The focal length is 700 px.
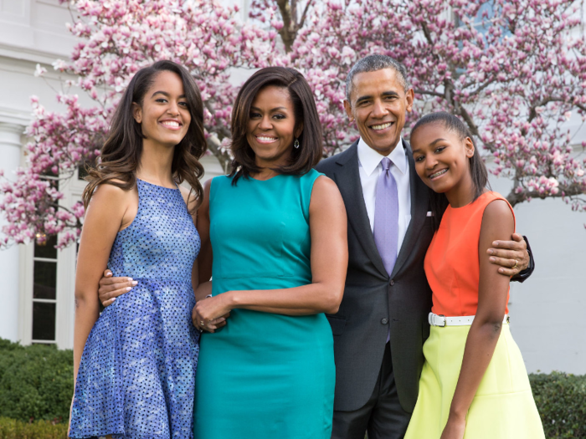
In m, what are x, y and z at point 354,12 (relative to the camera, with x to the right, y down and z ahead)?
(0.62, -2.09, 7.02)

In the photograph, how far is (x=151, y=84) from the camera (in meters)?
2.95

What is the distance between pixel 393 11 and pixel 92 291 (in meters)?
5.29

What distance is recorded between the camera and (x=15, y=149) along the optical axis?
29.5ft

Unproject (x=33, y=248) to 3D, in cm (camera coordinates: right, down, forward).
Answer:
(-349, 39, 936)

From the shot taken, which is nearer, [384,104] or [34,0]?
[384,104]

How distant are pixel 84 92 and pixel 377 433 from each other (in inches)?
296

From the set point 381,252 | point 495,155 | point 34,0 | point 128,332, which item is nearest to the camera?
point 128,332

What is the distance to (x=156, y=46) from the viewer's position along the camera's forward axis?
19.4ft

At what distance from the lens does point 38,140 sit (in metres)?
6.64

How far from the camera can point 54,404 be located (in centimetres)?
631

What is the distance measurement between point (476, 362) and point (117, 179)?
1.57 meters

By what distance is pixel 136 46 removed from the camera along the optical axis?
609 centimetres

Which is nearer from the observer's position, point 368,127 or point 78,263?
point 78,263

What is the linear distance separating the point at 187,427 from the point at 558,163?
4.39m

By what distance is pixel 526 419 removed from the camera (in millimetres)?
2623

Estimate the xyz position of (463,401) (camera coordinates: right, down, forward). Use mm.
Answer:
(646, 692, 2639)

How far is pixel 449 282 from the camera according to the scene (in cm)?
286

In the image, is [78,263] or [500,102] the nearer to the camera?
[78,263]

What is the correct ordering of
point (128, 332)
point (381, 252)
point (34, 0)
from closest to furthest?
point (128, 332) → point (381, 252) → point (34, 0)

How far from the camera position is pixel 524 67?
6621 millimetres

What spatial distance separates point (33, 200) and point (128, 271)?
441 cm

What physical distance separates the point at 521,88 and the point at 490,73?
1.10 feet
